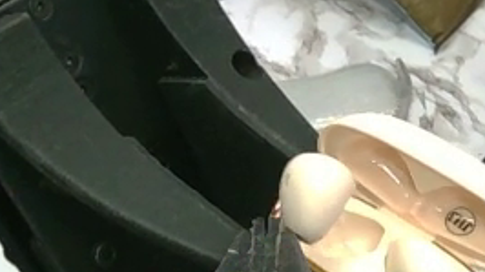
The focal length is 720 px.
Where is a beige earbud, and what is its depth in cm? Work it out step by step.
Position in the image: (316, 190)
Endpoints: (281, 179), (342, 212)
Size in pixels = √((342 - 281)² + (212 - 179)²) = 69 px
Physical size ≈ 1.5 cm
Depth = focal length × physical size / size in pixels = 720 × 1.5 / 69 = 15.7 cm
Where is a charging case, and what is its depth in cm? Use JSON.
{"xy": [422, 187], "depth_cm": 15.7}
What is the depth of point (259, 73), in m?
0.189
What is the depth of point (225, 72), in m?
0.182
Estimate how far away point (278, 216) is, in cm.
15.7
